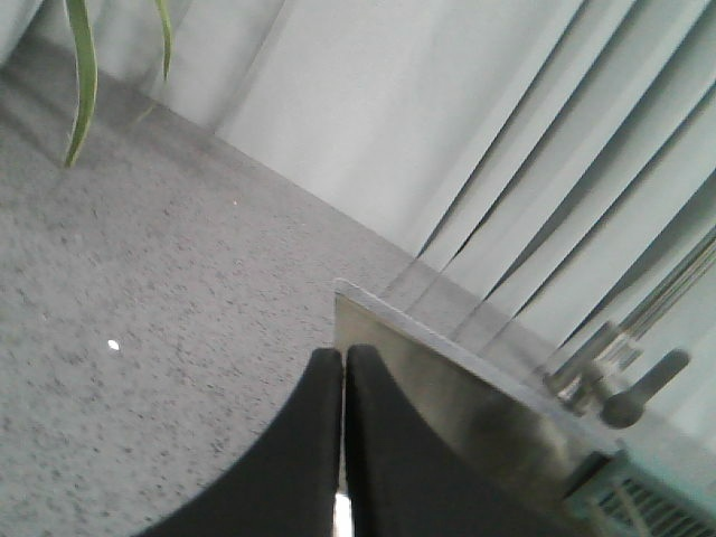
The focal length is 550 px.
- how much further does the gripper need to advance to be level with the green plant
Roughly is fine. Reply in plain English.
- The forward distance from the fingertips along the tool axis to the green plant is 273 mm.
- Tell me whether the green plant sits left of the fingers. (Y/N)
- Y
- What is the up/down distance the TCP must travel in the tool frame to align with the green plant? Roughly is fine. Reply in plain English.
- In the end effector frame, the vertical misalignment between the approach axis and the green plant is 52 mm up.
